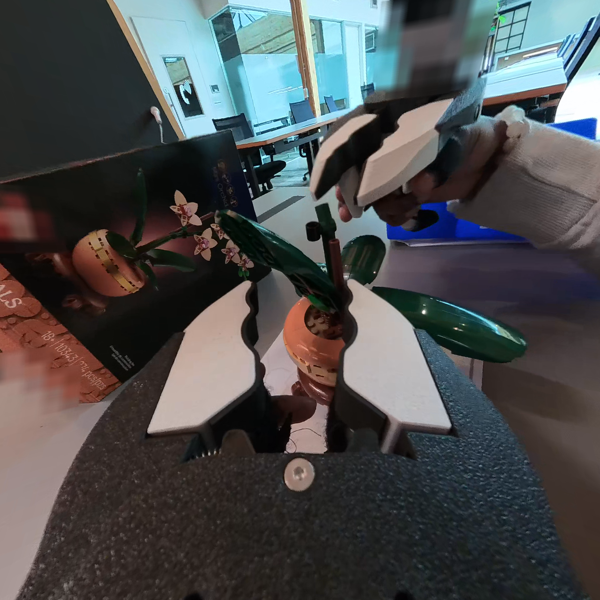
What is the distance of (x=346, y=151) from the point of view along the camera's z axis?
15.9 centimetres

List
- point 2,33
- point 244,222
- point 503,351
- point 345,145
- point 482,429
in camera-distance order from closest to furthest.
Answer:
point 482,429 < point 244,222 < point 503,351 < point 345,145 < point 2,33

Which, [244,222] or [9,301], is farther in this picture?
[9,301]

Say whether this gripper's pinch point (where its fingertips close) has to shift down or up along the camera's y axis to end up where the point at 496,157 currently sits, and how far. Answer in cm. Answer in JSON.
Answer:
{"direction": "up", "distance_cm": 10.9}

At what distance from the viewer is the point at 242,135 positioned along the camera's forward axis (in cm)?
297.1

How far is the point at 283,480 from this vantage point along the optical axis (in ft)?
0.16

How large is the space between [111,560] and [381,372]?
0.223 feet

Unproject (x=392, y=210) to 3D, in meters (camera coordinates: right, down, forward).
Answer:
(0.080, -0.078, 0.218)

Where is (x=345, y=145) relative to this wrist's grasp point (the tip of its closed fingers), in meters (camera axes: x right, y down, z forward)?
(0.028, -0.087, 0.013)

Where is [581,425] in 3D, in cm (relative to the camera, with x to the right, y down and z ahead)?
(17.6, 7.8, 15.7)

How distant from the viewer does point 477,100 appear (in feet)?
0.47

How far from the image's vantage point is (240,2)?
152.00 inches

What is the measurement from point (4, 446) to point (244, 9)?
20.305 feet

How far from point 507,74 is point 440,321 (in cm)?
309.1

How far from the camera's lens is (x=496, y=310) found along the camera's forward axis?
0.24m

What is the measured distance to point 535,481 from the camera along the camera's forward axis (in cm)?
5.2

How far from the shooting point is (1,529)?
174 millimetres

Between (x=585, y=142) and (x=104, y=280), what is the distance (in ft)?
1.34

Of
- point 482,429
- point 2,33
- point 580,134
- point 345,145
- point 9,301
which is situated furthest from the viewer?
point 580,134

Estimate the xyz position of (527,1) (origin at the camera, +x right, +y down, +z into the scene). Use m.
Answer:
(3.963, -5.218, 4.394)

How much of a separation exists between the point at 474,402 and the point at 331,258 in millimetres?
91

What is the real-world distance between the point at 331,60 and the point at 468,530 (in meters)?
6.76

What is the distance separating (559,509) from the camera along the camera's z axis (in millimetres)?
130

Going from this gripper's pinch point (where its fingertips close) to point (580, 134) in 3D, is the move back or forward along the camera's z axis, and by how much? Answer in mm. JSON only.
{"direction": "forward", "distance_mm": 229}

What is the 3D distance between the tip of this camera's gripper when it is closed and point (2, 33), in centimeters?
38.7

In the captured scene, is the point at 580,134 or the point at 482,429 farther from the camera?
the point at 580,134

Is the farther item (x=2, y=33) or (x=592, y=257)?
(x=2, y=33)
